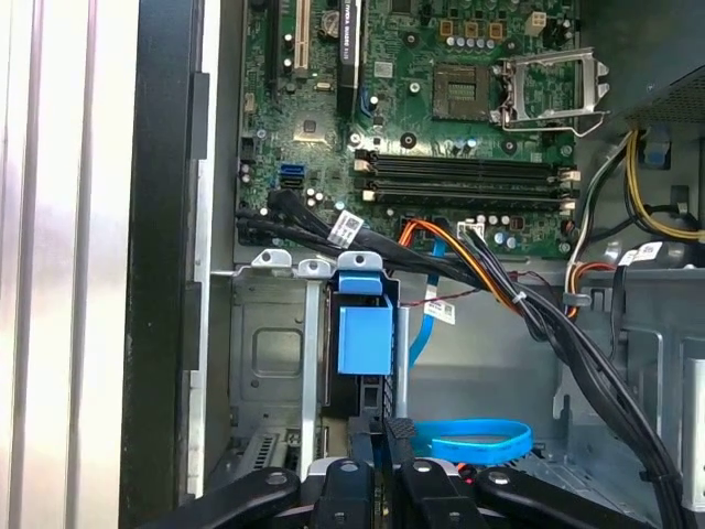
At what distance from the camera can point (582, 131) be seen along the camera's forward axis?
31.2 cm

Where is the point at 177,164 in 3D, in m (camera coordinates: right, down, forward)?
(-0.060, -0.037, 0.152)

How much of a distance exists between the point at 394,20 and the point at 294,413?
0.298m

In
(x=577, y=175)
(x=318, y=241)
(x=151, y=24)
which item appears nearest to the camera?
(x=151, y=24)

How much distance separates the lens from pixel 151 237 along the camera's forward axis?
0.493ft

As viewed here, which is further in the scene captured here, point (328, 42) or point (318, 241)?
point (328, 42)

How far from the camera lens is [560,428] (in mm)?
334

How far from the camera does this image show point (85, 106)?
321mm

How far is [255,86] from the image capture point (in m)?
0.309

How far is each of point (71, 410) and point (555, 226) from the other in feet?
1.249

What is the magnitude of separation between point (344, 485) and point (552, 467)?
0.854 ft

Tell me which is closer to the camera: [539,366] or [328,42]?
[328,42]

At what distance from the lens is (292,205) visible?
256 millimetres

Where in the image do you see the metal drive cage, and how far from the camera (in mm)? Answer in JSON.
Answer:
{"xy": [270, 353], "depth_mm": 321}

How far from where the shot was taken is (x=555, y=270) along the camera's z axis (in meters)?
0.326

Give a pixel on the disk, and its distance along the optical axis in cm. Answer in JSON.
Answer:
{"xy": [364, 336], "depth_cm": 17.0}

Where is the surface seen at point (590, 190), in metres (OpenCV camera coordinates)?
(0.175, -0.059, 0.316)

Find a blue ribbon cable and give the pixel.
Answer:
(479,442)

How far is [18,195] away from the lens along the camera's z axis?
0.317 meters

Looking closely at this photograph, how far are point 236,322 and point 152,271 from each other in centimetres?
17.4
